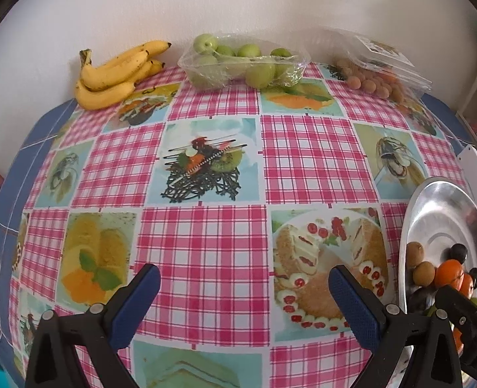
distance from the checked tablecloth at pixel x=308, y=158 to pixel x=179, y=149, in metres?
around 0.149 m

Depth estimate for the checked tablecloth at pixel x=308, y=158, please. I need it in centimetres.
around 21.2 cm

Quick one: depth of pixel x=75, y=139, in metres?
around 0.271 m

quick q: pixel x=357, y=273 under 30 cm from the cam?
yes

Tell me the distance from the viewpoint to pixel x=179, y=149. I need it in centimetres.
around 22.9 cm

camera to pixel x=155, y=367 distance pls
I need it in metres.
around 0.117 m

